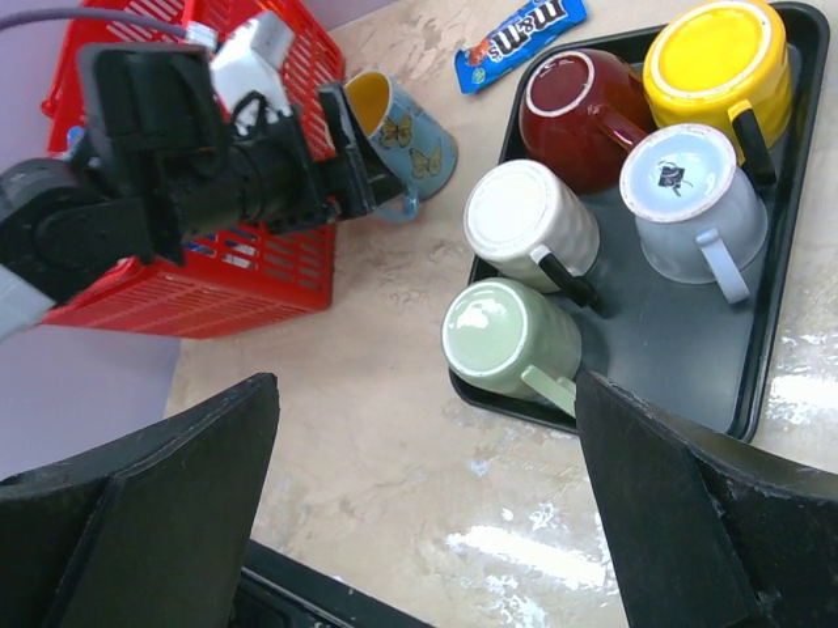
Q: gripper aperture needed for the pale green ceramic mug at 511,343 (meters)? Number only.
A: 0.113
